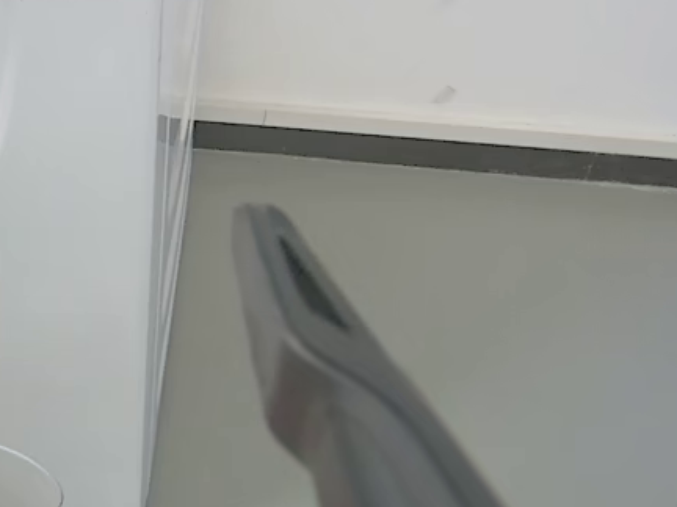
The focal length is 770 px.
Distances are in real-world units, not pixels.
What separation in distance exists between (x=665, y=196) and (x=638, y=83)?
0.546 feet

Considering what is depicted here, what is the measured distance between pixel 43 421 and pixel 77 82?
0.866ft

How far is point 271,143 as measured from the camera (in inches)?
42.41

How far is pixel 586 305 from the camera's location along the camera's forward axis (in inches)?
37.40

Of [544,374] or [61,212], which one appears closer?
[61,212]

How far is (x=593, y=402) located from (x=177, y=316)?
15.66 inches

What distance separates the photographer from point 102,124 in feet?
1.13

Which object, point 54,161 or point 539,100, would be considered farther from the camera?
point 539,100

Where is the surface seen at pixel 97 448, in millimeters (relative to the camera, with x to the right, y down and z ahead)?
(-158, 134, 513)

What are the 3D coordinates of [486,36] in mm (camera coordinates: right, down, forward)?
(166, -257, 986)

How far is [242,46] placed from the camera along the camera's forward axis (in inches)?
38.68

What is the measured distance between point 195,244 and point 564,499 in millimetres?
432

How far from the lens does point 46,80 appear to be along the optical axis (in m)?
0.32

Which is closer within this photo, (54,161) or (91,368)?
(54,161)

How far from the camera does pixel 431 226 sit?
3.331 feet

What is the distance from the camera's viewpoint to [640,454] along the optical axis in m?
0.81

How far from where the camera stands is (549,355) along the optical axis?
0.89 metres

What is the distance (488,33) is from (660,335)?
37.1cm

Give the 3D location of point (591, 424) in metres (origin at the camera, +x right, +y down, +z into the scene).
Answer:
(0.217, 0.153, 0.828)

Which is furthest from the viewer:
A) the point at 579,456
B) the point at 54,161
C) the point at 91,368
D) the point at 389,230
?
the point at 389,230

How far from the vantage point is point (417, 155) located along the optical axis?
109.0 cm

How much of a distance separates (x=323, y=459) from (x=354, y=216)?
3.021 feet

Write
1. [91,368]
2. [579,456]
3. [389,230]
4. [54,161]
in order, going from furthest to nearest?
[389,230] > [579,456] > [91,368] > [54,161]
